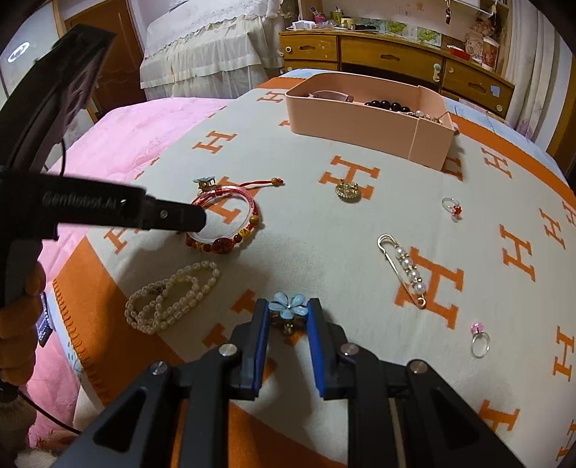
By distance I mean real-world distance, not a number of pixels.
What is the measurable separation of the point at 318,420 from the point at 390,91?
0.357 meters

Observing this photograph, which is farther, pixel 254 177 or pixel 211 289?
pixel 254 177

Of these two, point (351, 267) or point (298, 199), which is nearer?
point (351, 267)

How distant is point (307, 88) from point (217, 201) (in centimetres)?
19.0

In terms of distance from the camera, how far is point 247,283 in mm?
142

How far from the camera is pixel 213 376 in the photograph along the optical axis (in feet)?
0.203

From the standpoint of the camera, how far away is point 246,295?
5.39 inches

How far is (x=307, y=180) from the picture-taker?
19.3 cm

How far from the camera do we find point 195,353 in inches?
4.61

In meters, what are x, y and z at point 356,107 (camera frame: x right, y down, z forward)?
(0.064, -0.119, 0.185)

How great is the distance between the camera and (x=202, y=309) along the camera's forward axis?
13.4 cm

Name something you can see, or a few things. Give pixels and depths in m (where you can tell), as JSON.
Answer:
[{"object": "pink-stone ring", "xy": [479, 340]}, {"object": "pink jewelry box", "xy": [365, 122], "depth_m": 0.194}, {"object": "blue flower earring", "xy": [287, 306], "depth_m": 0.121}, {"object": "red-stone ring", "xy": [452, 207]}, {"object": "pearl safety-pin brooch", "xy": [407, 269], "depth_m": 0.132}, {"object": "pearl necklace", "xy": [170, 299]}]

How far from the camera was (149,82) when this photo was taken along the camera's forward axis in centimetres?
149.6

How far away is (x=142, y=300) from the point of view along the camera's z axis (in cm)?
14.0

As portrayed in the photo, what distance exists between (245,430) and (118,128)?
1285mm

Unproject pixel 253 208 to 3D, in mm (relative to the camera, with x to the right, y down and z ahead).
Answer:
(-26, -19, 173)

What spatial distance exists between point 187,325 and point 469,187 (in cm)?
26.8

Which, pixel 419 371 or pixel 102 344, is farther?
pixel 102 344
